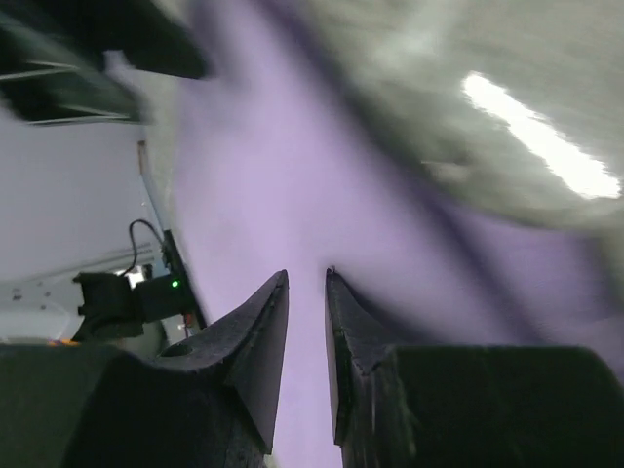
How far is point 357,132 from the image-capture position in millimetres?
147

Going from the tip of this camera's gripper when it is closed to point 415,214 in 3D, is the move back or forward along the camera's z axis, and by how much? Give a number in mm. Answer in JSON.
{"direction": "back", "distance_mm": 21}

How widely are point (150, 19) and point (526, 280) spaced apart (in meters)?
0.19

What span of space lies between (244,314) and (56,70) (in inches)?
5.73

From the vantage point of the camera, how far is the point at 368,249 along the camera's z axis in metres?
0.15

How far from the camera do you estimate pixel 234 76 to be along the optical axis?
0.755 feet

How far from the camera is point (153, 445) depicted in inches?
1.85

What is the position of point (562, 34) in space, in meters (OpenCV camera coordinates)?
(0.055, -0.045, 0.086)

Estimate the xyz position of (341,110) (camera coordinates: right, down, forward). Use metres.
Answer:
(0.009, -0.048, 0.153)

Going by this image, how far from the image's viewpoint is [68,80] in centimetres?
17.0

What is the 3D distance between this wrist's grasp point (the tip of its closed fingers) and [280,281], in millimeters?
15

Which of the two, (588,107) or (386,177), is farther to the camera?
(386,177)

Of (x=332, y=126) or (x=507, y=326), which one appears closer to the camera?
(x=507, y=326)

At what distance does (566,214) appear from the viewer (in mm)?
93

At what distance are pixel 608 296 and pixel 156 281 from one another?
54.6 centimetres

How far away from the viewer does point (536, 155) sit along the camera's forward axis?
0.316 feet

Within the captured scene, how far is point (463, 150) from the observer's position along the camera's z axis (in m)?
0.12

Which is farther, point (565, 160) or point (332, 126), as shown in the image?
point (332, 126)

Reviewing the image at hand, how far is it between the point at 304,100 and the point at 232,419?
13.6 centimetres

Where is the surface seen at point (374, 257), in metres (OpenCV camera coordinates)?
(0.021, 0.010, 0.146)

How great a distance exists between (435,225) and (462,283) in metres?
0.02

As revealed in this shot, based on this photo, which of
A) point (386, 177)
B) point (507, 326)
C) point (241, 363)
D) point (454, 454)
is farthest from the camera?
point (386, 177)

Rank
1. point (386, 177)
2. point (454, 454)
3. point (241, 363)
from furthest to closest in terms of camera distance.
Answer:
point (386, 177)
point (241, 363)
point (454, 454)

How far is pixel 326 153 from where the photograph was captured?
0.535 feet

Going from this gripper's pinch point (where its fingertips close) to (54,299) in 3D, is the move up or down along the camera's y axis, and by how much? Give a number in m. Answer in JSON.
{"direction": "down", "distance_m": 0.063}

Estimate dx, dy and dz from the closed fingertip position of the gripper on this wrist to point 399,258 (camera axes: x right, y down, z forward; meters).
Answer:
(0.033, -0.009, -0.014)
